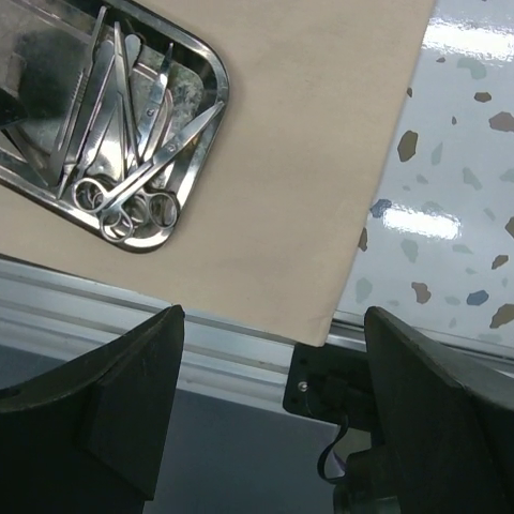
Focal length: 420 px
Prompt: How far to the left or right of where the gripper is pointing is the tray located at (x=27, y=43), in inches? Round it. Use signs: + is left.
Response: 7

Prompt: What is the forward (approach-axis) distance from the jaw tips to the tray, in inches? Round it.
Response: 9

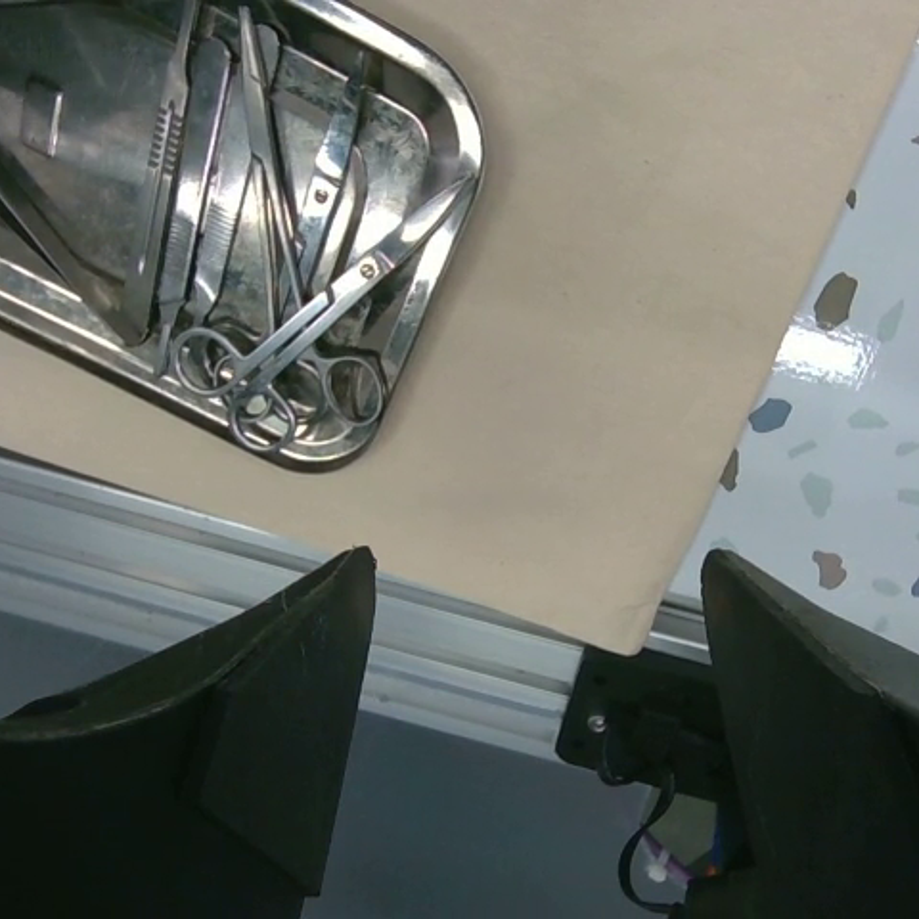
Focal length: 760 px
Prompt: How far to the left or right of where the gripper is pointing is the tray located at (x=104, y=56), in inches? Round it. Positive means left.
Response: 6

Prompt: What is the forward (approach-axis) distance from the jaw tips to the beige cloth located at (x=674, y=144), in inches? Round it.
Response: 6

